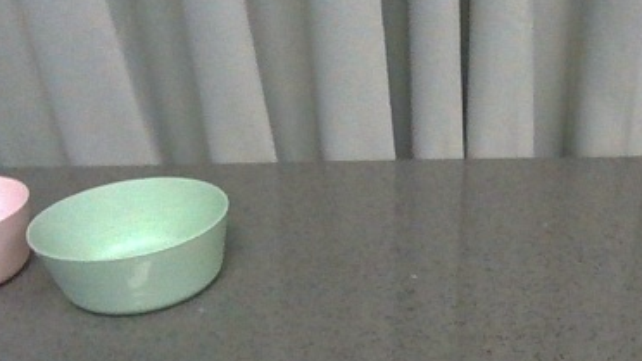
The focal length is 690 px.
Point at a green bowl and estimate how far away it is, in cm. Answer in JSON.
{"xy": [113, 270], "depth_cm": 37.8}
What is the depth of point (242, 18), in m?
0.578
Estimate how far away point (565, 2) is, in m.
0.598
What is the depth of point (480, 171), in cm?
60.7
